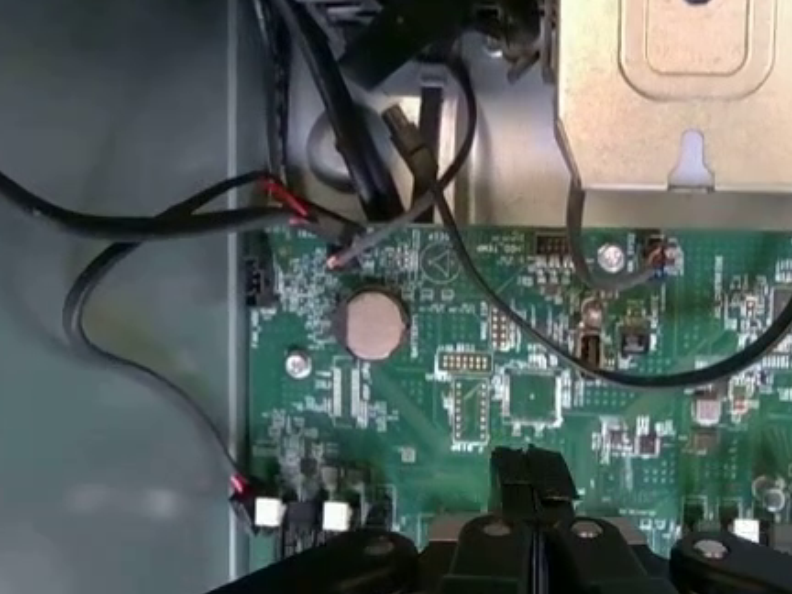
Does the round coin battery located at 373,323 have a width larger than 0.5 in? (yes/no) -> yes
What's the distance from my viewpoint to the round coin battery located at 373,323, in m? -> 0.217 m
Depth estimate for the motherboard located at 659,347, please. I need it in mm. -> 213 mm
